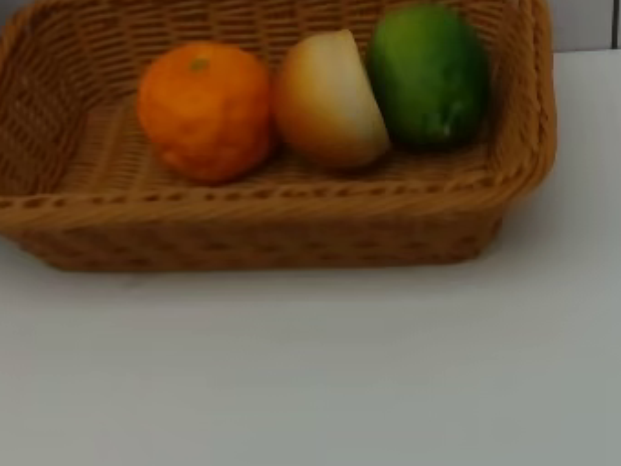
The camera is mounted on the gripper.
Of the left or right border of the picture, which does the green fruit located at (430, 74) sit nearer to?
right

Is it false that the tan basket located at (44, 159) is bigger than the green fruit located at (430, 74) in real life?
no

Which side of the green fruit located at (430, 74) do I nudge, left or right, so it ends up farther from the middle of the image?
left

